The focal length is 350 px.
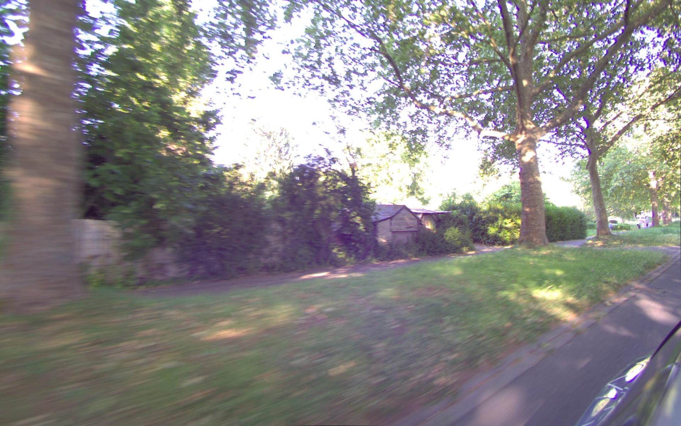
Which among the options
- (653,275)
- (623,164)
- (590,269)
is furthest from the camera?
(623,164)

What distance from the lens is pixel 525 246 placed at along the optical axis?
13.0 m

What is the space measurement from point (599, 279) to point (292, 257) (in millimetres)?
8881

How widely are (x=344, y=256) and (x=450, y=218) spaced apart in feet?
27.1

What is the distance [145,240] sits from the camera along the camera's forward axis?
28.5 ft

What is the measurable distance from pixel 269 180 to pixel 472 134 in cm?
1381

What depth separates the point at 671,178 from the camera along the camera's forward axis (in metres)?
46.1

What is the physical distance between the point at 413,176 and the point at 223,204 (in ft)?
189

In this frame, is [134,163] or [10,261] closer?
[10,261]

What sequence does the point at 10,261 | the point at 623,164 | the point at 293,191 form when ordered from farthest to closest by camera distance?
1. the point at 623,164
2. the point at 293,191
3. the point at 10,261

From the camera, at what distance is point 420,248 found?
17.5 meters

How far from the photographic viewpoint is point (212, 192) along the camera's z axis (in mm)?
11329

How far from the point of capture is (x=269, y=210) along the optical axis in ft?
37.7

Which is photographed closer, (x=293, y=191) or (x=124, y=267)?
(x=124, y=267)

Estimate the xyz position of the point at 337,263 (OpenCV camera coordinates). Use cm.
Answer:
(6, 196, 1313)

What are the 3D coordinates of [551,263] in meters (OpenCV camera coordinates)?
(5.63, 1.36, 9.18)

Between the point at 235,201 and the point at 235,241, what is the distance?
116 cm

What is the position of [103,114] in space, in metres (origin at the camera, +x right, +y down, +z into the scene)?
(-7.05, -2.73, 10.65)

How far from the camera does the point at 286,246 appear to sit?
40.6 ft

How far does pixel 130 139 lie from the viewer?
426 inches

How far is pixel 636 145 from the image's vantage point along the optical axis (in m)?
44.5

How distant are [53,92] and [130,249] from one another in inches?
236
